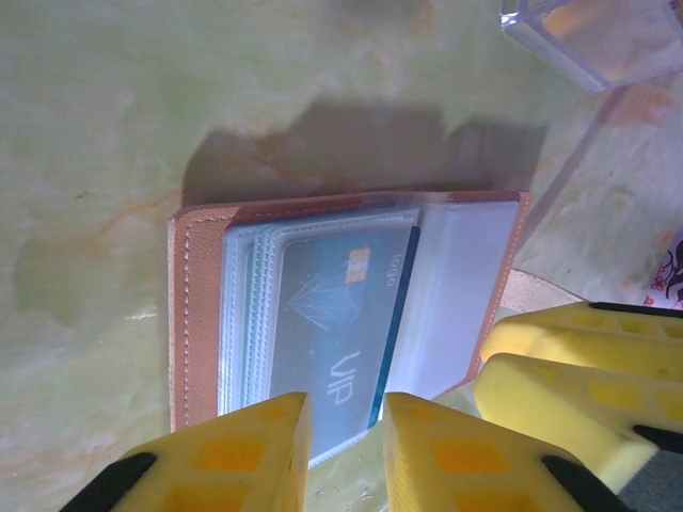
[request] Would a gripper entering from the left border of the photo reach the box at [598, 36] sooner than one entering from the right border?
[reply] no
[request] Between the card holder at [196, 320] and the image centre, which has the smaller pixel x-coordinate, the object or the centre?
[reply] the object
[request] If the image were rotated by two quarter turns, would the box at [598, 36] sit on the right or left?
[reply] left
